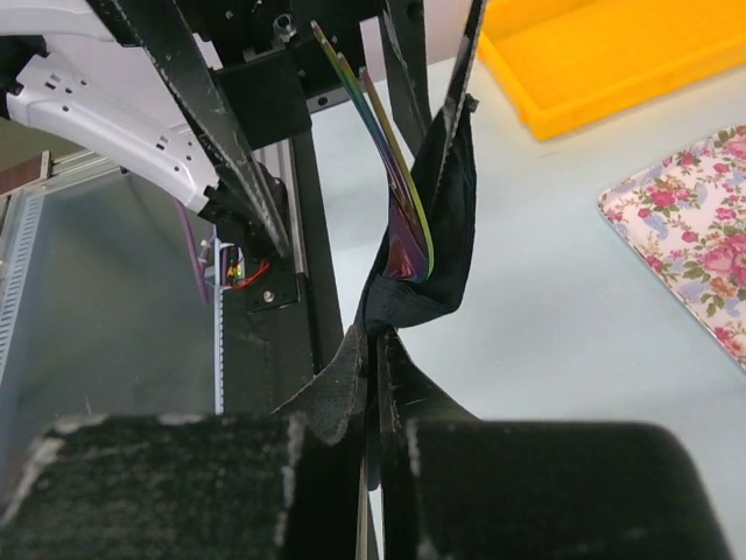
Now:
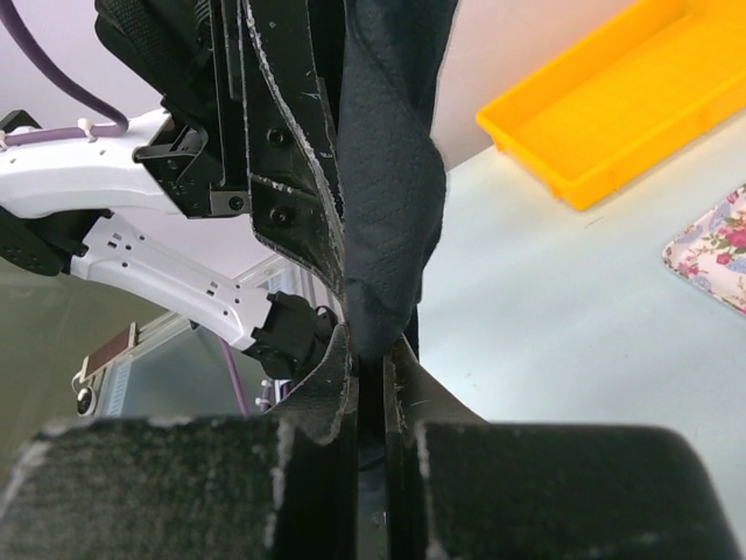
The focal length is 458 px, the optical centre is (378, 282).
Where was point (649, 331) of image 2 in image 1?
[570, 261]
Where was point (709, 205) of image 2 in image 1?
[647, 164]
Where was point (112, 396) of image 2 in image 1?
[20, 227]
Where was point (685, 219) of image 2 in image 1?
[625, 172]
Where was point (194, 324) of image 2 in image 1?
[124, 168]
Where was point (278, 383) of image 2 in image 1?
[218, 245]
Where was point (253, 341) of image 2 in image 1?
[206, 200]
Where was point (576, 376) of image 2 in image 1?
[502, 287]
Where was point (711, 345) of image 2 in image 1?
[614, 282]
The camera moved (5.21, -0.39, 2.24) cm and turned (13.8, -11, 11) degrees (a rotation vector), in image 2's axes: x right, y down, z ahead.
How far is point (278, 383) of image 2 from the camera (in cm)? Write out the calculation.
Same point in image 1: (218, 245)
Lens distortion: small
With the camera's turn undone = (218, 245) rotated by (-13.8, 11, -11) degrees = (316, 377)
Shift in x = 316 - 278 = 38 px
Pixels from centre = 316 - 378 = -62 px
Depth = (focal length * move right - pixels from centre * move ahead) / shift = (458 * 5.21 - (-62) * 2.24) / 38 = (2386.18 - (-138.88)) / 38 = 2525.06 / 38 = 66.4 cm
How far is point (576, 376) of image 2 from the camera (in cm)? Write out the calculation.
Same point in image 1: (502, 287)
Lens distortion: small
With the camera's turn undone = (502, 287) rotated by (-13.8, 11, -11) degrees = (617, 368)
Shift in x = 617 - 576 = 41 px
Pixels from centre = 617 - 378 = 239 px
Depth = (focal length * move right - pixels from centre * move ahead) / shift = (458 * 5.21 - 239 * 2.24) / 41 = (2386.18 - 535.36) / 41 = 1850.82 / 41 = 45.1 cm
